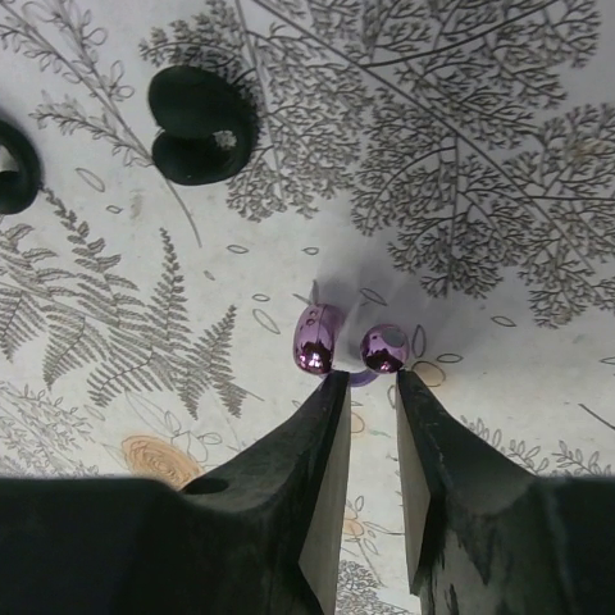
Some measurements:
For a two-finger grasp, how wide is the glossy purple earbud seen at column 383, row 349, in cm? 1.2 centimetres or so.
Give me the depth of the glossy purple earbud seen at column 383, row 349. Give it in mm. That's 144 millimetres.
